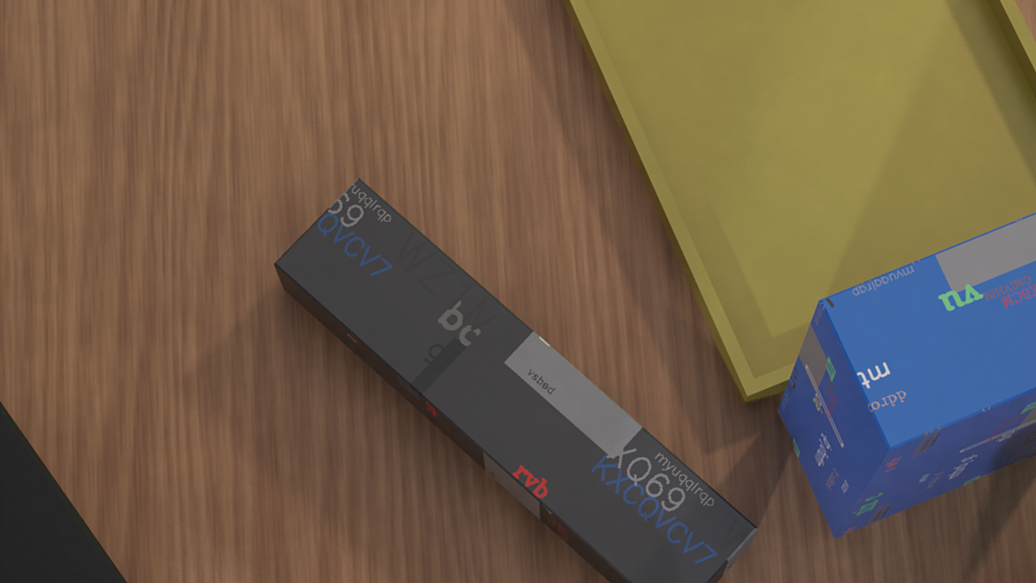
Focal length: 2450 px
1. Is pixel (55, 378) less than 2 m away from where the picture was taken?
Yes
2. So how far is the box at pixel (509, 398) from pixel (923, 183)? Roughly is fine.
0.19 m
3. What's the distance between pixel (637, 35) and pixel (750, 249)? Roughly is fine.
0.10 m
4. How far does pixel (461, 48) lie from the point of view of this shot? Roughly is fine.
1.01 m
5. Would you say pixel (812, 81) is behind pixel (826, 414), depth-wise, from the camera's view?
Yes
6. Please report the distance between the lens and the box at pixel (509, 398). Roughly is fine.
0.93 m
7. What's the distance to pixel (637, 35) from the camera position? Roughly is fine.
1.00 m
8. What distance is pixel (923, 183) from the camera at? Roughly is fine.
0.98 m
